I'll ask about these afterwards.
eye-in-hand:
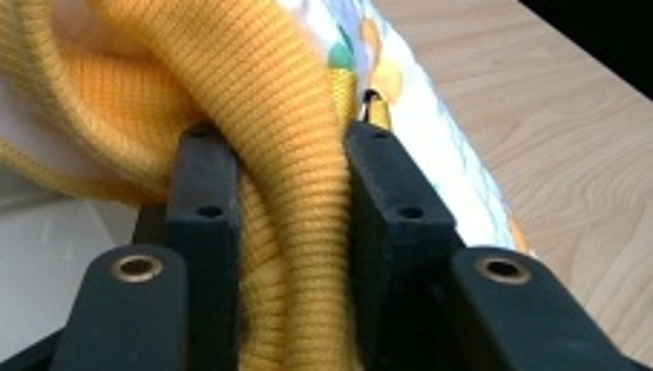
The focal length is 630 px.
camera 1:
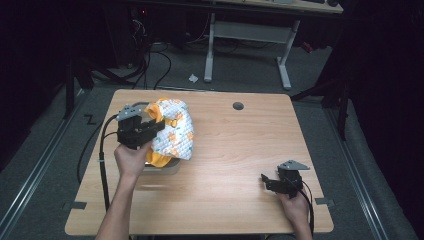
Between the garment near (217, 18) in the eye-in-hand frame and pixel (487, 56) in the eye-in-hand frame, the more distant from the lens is pixel (487, 56) in the eye-in-hand frame.
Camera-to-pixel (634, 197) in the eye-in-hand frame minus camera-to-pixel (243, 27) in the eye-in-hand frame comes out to 40 cm.
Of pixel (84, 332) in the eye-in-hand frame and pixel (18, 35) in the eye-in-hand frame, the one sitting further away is pixel (18, 35) in the eye-in-hand frame.
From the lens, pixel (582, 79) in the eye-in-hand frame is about 58 cm away.
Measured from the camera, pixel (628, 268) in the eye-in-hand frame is 43 cm away.
